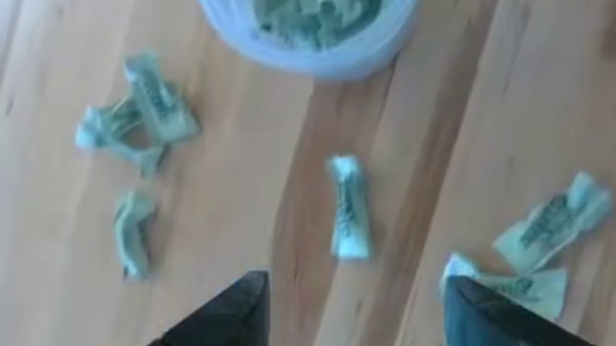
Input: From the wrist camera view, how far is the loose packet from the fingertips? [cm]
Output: 19.1 centimetres
